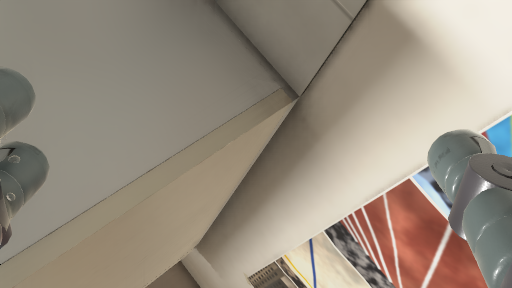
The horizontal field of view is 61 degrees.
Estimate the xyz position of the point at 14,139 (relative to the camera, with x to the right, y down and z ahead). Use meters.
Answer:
(-0.186, -0.003, 0.335)

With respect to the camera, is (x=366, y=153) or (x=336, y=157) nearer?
(x=366, y=153)

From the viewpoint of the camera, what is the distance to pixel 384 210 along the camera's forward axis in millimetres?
419

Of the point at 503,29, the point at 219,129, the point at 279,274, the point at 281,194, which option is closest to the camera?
the point at 503,29

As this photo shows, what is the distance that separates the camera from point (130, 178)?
34.6 centimetres

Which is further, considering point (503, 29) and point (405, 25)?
point (405, 25)

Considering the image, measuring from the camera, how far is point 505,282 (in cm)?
8.4

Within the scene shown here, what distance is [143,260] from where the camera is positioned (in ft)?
1.999

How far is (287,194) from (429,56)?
0.969ft

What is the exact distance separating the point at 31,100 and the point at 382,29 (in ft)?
0.861

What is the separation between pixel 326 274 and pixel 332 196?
0.526ft

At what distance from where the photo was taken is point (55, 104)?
35.6 cm

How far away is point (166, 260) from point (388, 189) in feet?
1.763

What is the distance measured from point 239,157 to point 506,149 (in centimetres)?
25.9

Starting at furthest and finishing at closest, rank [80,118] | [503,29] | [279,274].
[279,274], [80,118], [503,29]

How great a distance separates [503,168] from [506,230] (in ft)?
0.076

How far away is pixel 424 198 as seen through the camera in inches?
14.56

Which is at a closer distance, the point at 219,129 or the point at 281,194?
the point at 219,129

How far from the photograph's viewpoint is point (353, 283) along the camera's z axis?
0.545m

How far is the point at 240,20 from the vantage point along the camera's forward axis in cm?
43.3

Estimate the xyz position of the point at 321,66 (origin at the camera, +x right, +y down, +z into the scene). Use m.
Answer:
(0.058, -0.068, 0.382)

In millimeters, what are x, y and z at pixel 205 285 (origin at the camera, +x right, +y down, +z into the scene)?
(-134, 377, 1156)

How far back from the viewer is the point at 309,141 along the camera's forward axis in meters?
0.459
